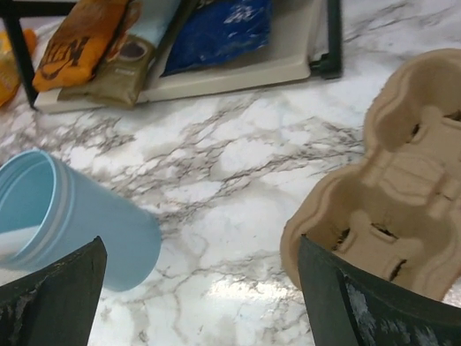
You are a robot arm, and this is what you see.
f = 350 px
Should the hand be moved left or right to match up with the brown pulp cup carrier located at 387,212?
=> right
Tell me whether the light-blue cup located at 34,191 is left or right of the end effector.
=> left
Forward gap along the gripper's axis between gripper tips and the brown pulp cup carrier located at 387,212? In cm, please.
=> 7.5
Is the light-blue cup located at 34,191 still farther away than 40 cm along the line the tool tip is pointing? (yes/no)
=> no
